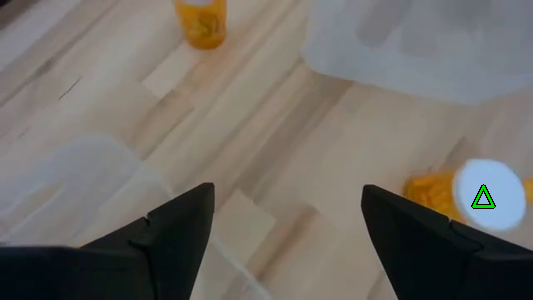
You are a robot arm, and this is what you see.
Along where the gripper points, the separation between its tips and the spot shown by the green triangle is 2in.
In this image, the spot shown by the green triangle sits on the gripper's right.
